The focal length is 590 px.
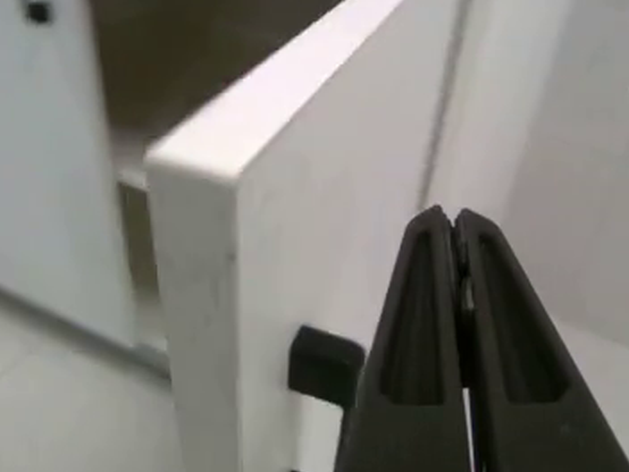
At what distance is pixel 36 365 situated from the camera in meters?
1.005

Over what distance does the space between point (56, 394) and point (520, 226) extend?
85.0 centimetres

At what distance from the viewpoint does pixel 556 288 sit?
1.141 metres

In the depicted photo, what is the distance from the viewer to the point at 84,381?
97.6cm

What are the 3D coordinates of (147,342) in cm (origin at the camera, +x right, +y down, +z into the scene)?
(-24.4, 16.0, 92.9)

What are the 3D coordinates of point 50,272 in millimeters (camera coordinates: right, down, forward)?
(-389, 56, 956)

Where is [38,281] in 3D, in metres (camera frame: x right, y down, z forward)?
(-0.425, 0.073, 1.002)

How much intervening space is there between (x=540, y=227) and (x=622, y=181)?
18.7 cm

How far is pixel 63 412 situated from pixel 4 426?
0.252 feet

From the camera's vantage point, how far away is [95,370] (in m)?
0.990

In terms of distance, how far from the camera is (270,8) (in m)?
1.029

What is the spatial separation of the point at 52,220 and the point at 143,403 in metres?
0.300

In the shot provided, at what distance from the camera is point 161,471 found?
0.857m

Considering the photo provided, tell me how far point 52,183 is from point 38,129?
0.254 ft

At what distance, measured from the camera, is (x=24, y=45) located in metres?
0.691

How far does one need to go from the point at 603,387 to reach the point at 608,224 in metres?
0.298

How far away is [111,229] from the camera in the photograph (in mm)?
793

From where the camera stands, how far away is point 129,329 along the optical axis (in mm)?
918
